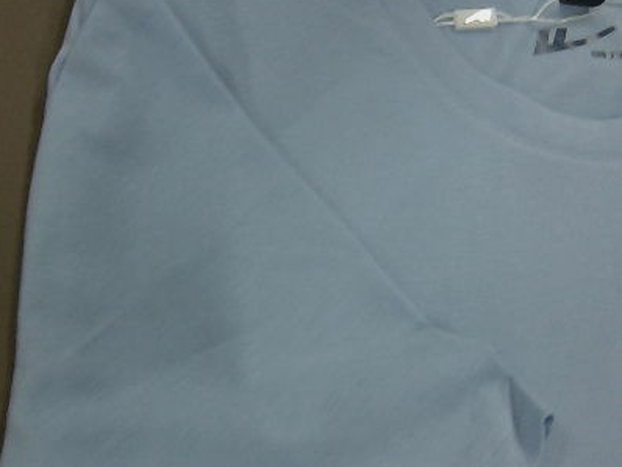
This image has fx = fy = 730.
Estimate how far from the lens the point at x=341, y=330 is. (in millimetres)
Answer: Roughly 257 mm.
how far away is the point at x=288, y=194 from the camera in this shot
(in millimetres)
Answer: Roughly 267 mm.
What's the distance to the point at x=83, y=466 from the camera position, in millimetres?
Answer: Roughly 226 mm.
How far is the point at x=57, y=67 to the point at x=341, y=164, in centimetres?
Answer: Roughly 11 cm.
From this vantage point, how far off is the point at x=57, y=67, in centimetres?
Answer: Roughly 26 cm.
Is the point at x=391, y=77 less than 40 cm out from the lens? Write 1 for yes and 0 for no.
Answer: 1
